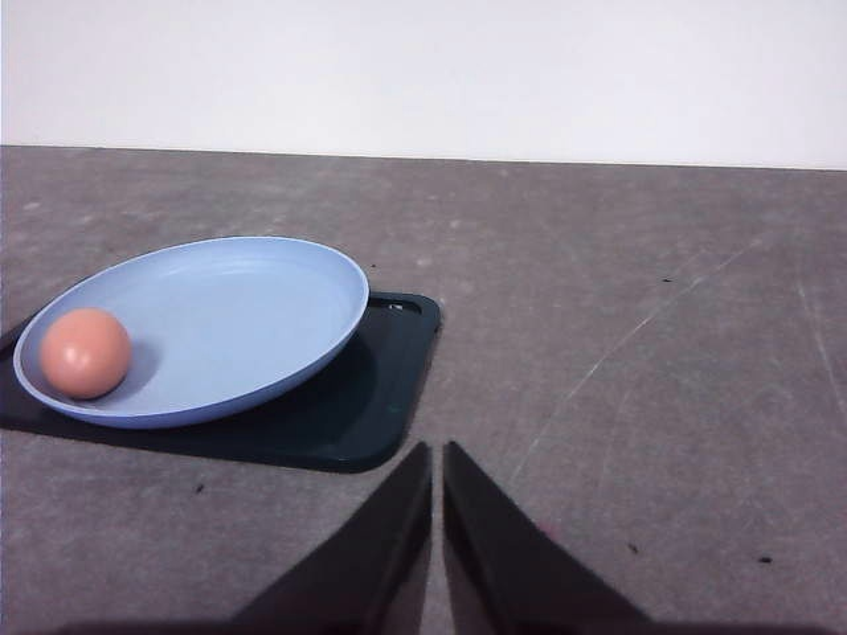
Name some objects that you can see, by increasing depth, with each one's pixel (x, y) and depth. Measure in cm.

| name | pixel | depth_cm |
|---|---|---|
| orange ball | [85, 353] | 31.1 |
| black tray | [355, 413] | 31.8 |
| light blue oval plate | [224, 327] | 38.3 |

